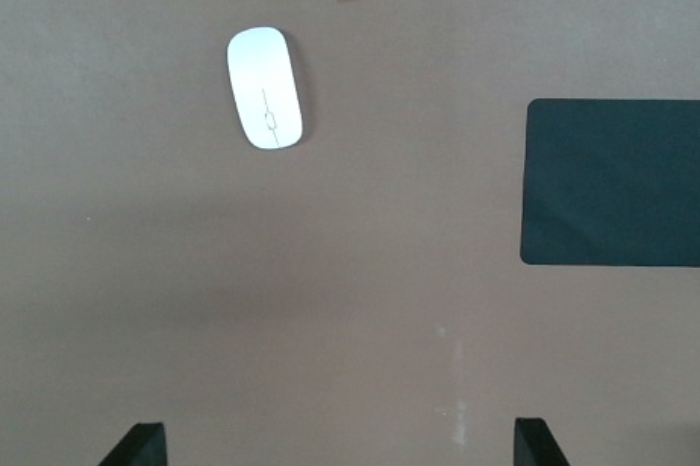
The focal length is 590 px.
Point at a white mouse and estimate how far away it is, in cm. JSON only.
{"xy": [259, 62], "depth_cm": 55.0}
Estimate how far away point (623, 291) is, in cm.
58.4
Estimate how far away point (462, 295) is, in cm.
59.3
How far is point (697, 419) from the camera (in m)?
0.608
